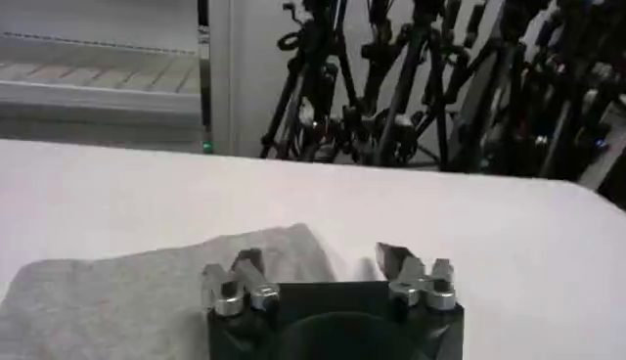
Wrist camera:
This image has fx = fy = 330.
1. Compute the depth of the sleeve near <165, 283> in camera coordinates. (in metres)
0.19 m
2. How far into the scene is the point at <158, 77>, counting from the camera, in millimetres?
738 mm
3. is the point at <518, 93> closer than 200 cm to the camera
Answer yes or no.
yes
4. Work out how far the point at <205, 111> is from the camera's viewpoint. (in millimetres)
575 mm
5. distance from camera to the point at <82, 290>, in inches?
7 in
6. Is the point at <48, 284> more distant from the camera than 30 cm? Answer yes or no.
no
